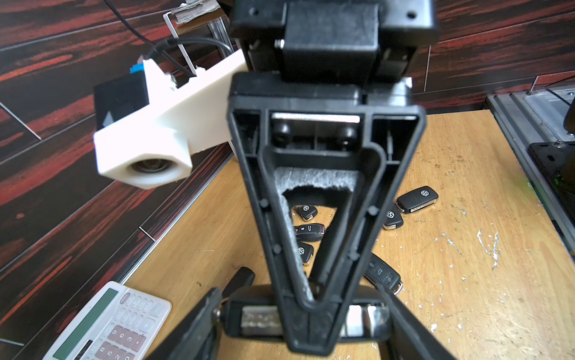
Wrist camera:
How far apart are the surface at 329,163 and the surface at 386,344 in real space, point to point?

Roughly 6.6 cm.

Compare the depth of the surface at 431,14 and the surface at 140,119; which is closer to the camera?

The surface at 431,14.

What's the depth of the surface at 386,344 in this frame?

Roughly 7.4 cm.

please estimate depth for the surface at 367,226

Roughly 7.1 cm.

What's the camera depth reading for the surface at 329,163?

Roughly 7.6 cm.

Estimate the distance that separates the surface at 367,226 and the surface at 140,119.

Roughly 10.2 cm.

